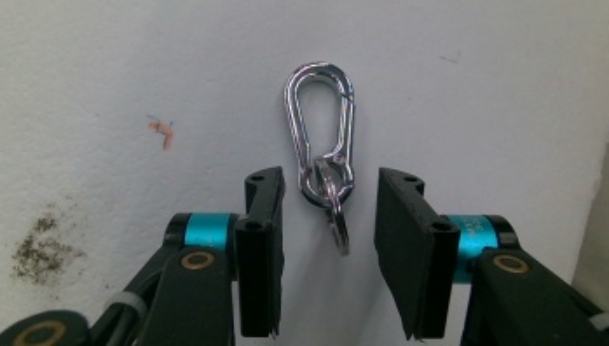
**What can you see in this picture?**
A silver carabiner with a metal ring, two black gripper jaws with blue parts, and some dark and reddish marks on a pale surface.

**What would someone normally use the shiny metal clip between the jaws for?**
Clipping or attaching things together

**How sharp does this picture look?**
Somewhat soft and grainy

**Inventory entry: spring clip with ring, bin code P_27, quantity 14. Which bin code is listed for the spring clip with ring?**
The listed bin code is P_27.

**So how far away from us is the point at x=264, y=51 in this picture? A rough figure will do.**
0.13 m

